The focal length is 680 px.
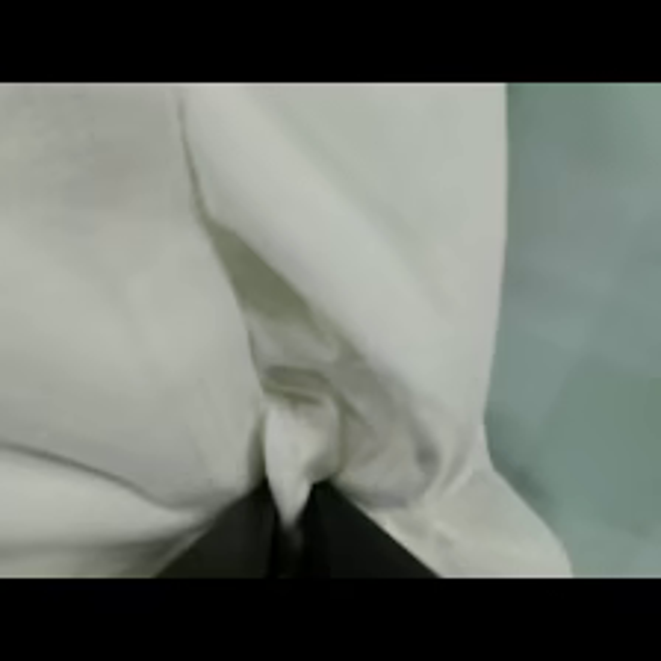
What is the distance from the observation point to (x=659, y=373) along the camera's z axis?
6.97 inches
